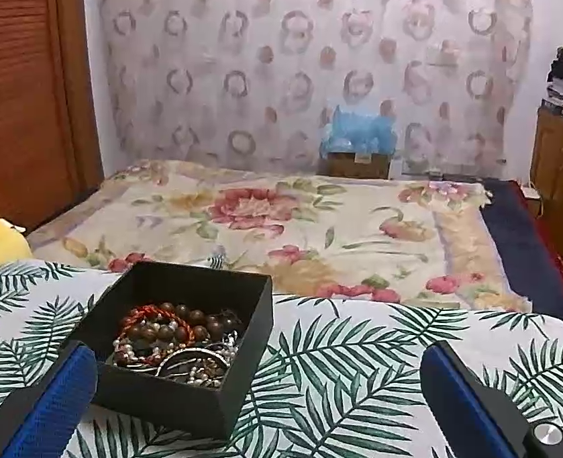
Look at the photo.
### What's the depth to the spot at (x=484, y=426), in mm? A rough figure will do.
It's about 76mm away.

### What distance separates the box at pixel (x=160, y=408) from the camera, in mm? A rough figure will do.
252mm, roughly.

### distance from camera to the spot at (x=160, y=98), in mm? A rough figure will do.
I'd estimate 2180mm.

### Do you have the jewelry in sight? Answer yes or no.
Yes.

